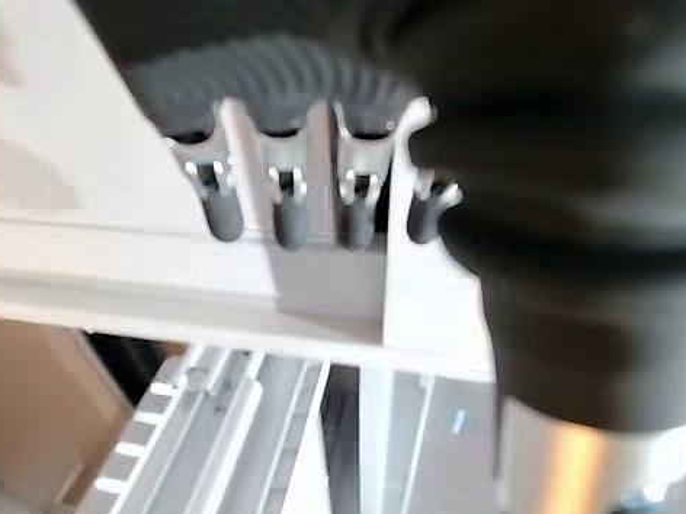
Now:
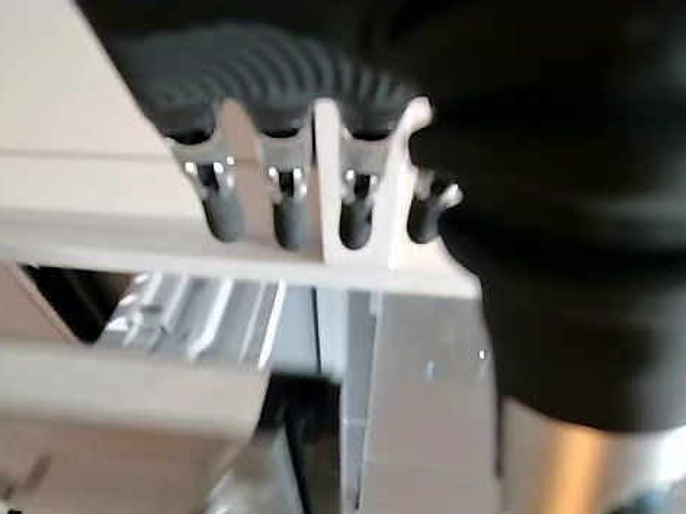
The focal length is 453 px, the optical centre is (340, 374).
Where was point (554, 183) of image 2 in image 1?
on the gripper
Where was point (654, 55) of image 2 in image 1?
on the gripper
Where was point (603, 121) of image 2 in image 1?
on the gripper
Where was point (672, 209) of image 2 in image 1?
on the gripper
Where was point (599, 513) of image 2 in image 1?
on the gripper
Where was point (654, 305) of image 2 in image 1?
on the gripper
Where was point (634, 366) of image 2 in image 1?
on the gripper
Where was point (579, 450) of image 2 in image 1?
on the gripper
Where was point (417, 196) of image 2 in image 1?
on the gripper
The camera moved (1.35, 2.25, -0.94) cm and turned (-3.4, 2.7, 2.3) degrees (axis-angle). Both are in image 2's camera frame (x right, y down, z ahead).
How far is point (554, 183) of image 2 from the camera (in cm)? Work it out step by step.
Same point in image 1: it moves with the camera, so can't triangulate
Depth ≈ 4.9 cm
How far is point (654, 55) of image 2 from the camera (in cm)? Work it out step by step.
Same point in image 1: it moves with the camera, so can't triangulate
Depth ≈ 4.0 cm
